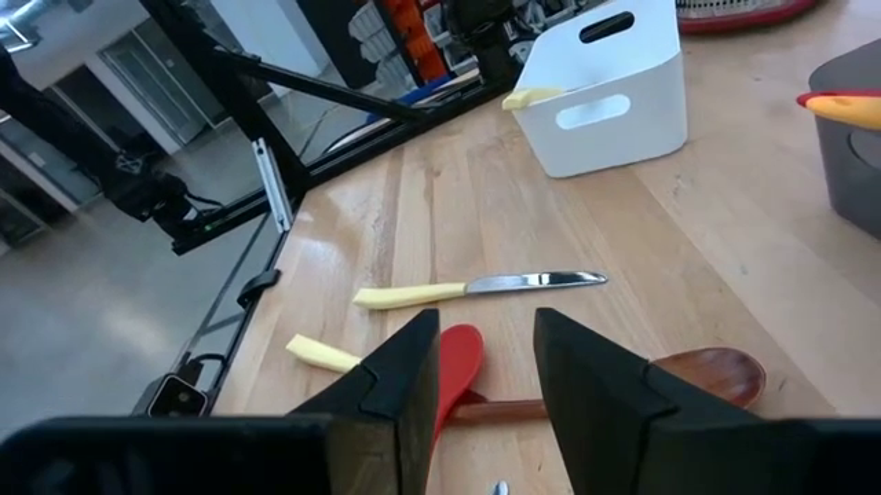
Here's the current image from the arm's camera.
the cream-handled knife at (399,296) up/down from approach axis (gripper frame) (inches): down: 5
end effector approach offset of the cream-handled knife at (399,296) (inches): 10
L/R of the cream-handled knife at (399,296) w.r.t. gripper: left
